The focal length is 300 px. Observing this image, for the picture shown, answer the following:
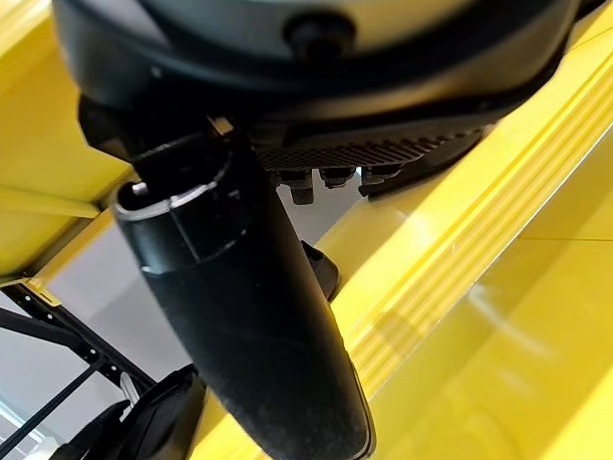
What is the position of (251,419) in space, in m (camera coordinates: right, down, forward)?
(-0.015, 0.050, 0.078)

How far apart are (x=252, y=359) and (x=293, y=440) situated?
31mm

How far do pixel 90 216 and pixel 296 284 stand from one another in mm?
642

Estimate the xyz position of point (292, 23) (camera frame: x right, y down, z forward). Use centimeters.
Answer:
(-0.2, -3.1, 4.6)

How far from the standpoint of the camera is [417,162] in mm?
423

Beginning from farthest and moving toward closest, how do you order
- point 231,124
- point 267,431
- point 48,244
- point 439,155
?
point 48,244, point 439,155, point 267,431, point 231,124

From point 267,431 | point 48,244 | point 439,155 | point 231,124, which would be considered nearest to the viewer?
point 231,124

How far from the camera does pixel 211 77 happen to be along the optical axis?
0.051m

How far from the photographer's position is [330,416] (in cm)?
8.1

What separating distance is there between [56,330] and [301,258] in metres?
0.730

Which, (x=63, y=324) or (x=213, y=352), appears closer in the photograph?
(x=213, y=352)

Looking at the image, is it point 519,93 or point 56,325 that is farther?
point 56,325

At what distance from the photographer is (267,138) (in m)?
0.063

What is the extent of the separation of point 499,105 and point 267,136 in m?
0.050

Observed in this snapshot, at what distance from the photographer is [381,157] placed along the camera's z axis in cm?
7.4

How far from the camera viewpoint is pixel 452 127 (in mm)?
67

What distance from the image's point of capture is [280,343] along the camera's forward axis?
7.0cm

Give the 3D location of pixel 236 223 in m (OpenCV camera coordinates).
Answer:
(-0.014, -0.001, 0.061)

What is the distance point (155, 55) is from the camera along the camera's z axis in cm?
4.9

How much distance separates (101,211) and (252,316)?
0.655m

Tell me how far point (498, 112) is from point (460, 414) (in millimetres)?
535

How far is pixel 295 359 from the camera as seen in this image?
0.237 ft

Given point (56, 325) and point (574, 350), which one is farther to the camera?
point (56, 325)
